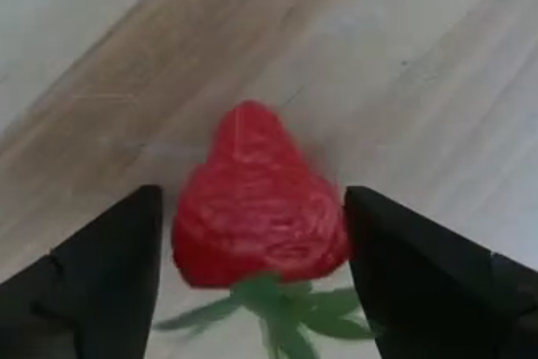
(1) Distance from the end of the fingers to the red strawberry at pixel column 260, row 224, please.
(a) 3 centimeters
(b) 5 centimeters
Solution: (a)
